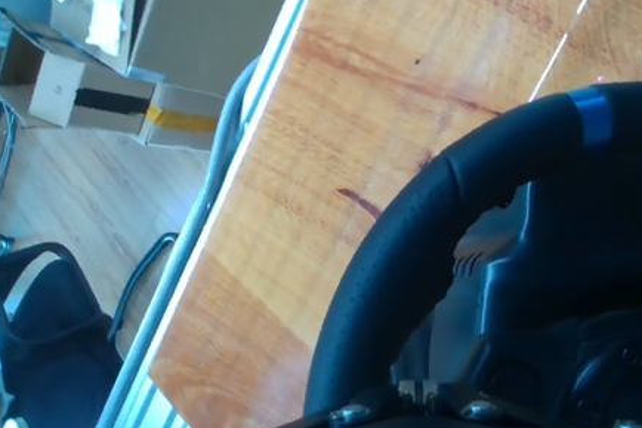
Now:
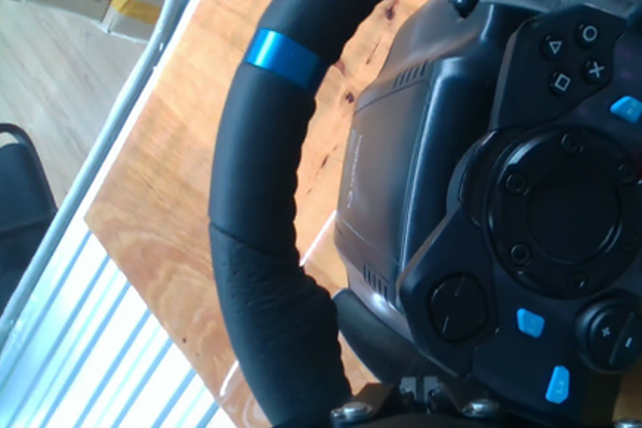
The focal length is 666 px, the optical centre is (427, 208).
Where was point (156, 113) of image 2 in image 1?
[209, 269]
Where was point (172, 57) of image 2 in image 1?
[219, 214]
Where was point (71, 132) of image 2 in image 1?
[116, 237]
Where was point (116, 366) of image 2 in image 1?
out of view
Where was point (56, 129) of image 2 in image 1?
[103, 235]
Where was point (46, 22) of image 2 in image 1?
[85, 134]
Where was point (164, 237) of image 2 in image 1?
[228, 391]
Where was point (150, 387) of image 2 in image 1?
out of view
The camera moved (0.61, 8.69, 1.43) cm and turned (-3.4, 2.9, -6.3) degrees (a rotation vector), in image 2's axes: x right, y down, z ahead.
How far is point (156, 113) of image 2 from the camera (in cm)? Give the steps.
Same point in image 1: (209, 269)
Lens distortion: small
Corrected for the turn = (209, 269) rotated by (3.4, -2.9, 6.3) degrees = (168, 204)
Shift in y = 204 − 113 = 91 px
Pixels from centre = 204 − 208 = -4 px
Depth = (focal length × move down − pixels from centre × move ahead) ÷ shift = (666 × 8.69 − (-4) × 1.43) ÷ 91 = (5787.54 − (-5.72)) ÷ 91 = 5793.26 ÷ 91 = 63.7 cm
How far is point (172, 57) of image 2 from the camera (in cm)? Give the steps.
Same point in image 1: (219, 214)
Lens distortion: small
Corrected for the turn = (219, 214) rotated by (3.4, -2.9, 6.3) degrees = (184, 149)
Shift in y = 149 − 57 = 92 px
Pixels from centre = 149 − 208 = -59 px
Depth = (focal length × move down − pixels from centre × move ahead) ÷ shift = (666 × 8.69 − (-59) × 1.43) ÷ 92 = (5787.54 − (-84.37)) ÷ 92 = 5871.91 ÷ 92 = 63.8 cm
